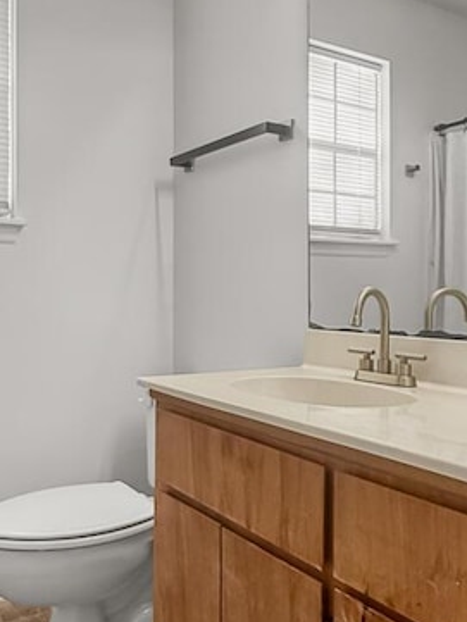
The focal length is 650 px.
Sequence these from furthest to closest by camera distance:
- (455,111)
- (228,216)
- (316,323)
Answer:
(228,216) > (316,323) > (455,111)

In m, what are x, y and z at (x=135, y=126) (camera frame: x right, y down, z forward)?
(-0.38, -0.71, 2.46)

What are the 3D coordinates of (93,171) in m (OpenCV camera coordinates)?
(-0.52, -0.52, 2.37)

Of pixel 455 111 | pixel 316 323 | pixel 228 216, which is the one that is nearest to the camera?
pixel 455 111

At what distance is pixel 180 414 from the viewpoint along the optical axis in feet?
4.60

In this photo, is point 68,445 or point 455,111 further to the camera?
point 68,445

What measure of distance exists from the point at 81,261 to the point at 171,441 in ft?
3.63

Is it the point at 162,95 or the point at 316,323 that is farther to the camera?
the point at 162,95

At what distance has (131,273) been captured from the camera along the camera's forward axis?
2467 millimetres

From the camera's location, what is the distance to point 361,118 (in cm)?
175

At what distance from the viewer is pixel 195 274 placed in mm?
2429

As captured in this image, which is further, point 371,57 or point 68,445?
point 68,445

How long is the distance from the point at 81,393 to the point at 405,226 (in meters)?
1.32

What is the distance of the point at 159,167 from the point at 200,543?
160cm

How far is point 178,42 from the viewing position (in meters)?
2.52

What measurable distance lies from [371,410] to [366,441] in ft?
0.93

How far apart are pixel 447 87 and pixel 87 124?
1.33 meters

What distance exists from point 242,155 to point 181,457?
1.15m

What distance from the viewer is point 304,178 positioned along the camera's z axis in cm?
193

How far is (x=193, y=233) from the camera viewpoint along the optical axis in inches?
96.0

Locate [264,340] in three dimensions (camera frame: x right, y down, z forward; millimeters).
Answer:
(98, 92, 2088)

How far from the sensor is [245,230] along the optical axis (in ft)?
7.12

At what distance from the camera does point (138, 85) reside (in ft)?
8.09
